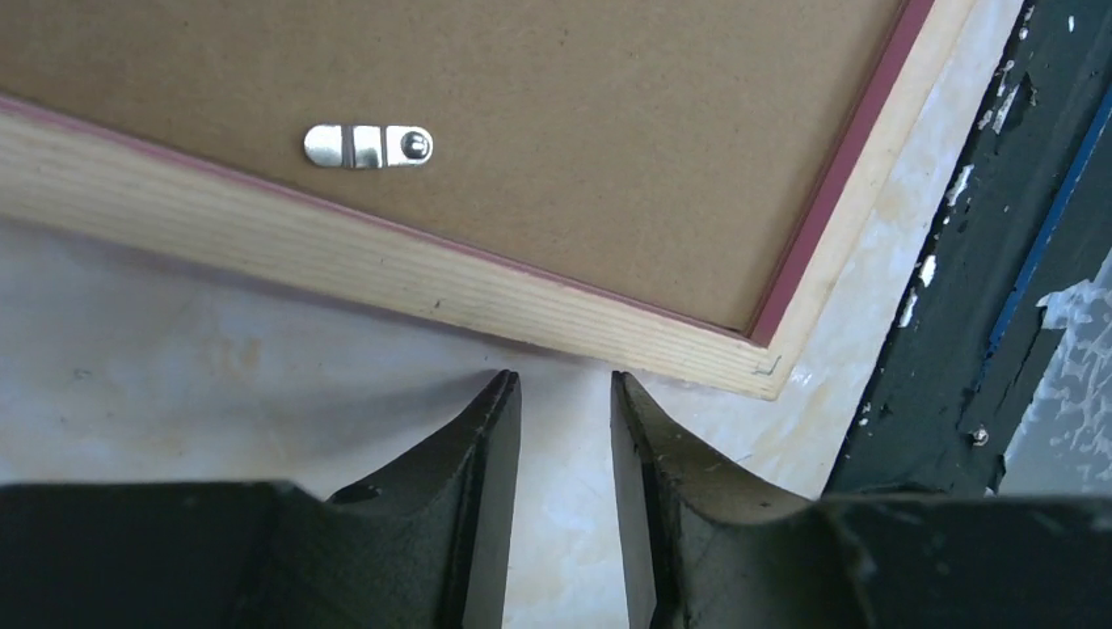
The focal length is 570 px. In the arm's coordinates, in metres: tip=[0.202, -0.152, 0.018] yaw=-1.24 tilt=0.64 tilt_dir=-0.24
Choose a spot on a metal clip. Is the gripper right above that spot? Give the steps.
Metal clip: pixel (341, 144)
Where the gripper would land: (552, 372)
Error right in the picture ≈ -0.048 m
Error up in the picture ≈ 0.063 m
Picture right, in the arm's axes = (cos(yaw), sin(yaw)) = (cos(-1.24), sin(-1.24)) = (0.325, -0.946)
Picture up, in the arm's axes = (-sin(yaw), cos(yaw)) = (0.946, 0.325)
Move = error right · picture right + error up · picture up = -0.048 · (0.325, -0.946) + 0.063 · (0.946, 0.325) = (0.044, 0.066) m
Goal = tip + move = (0.202, -0.152) + (0.044, 0.066) = (0.246, -0.086) m
Distance to move = √(0.044² + 0.066²) = 0.079 m
Lined up (within 0.02 m)? 0.079 ≥ 0.02, so no
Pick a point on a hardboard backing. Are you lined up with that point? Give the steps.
Hardboard backing: pixel (635, 121)
Where the gripper would land: (552, 372)
Error right in the picture ≈ 0.017 m
Error up in the picture ≈ 0.066 m
Picture right, in the arm's axes = (cos(yaw), sin(yaw)) = (cos(-1.24), sin(-1.24)) = (0.325, -0.946)
Picture up, in the arm's axes = (-sin(yaw), cos(yaw)) = (0.946, 0.325)
Move = error right · picture right + error up · picture up = 0.017 · (0.325, -0.946) + 0.066 · (0.946, 0.325) = (0.068, 0.005) m
Goal = tip + move = (0.202, -0.152) + (0.068, 0.005) = (0.270, -0.147) m
Distance to move = √(0.068² + 0.005²) = 0.068 m
Lined up (within 0.02 m)? 0.068 ≥ 0.02, so no
